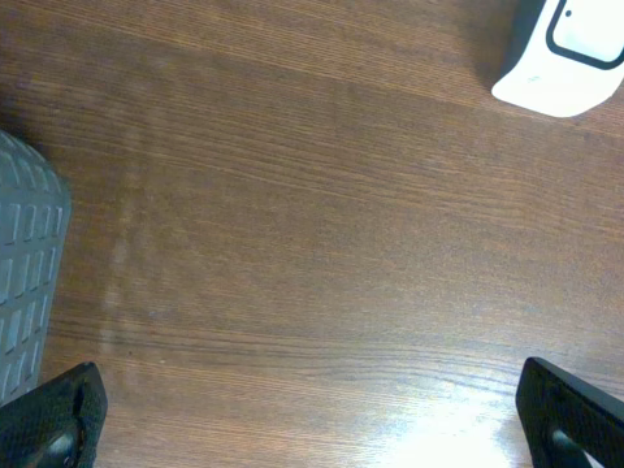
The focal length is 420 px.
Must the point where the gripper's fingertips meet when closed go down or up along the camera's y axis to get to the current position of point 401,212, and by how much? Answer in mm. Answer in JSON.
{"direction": "up", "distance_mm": 54}

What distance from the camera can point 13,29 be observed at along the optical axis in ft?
1.190

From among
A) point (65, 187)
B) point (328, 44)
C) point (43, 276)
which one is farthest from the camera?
point (328, 44)

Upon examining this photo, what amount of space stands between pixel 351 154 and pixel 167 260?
0.636 ft

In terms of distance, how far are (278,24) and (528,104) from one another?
9.66 inches

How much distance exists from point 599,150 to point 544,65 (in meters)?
0.132

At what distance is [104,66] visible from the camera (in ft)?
1.215

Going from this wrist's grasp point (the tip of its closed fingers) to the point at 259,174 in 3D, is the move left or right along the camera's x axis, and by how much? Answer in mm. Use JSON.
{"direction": "left", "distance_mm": 48}

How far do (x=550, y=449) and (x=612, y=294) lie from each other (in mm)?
424

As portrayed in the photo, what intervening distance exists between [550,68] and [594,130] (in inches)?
4.51

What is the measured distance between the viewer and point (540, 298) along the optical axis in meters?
0.412

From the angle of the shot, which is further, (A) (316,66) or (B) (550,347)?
(B) (550,347)

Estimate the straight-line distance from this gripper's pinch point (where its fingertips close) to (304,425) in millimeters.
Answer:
335

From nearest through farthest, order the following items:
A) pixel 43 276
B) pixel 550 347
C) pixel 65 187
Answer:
1. pixel 43 276
2. pixel 65 187
3. pixel 550 347

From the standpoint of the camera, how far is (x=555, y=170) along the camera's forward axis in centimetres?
40.9

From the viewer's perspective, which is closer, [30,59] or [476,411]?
[30,59]

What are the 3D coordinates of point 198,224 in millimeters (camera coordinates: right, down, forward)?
(-102, -9, 382)

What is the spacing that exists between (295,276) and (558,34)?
0.296 m

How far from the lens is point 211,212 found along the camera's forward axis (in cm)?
38.2

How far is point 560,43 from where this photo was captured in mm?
334

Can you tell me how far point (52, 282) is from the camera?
355 mm

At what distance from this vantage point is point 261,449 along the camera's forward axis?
15.49 inches

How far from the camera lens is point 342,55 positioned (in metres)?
0.388

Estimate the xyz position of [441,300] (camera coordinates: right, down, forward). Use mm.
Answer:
(124, 64, 404)

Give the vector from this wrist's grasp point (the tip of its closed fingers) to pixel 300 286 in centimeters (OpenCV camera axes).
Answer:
(-1.0, 1.5, 29.6)

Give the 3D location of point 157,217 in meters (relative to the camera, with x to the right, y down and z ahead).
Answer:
(-0.138, -0.014, 0.378)
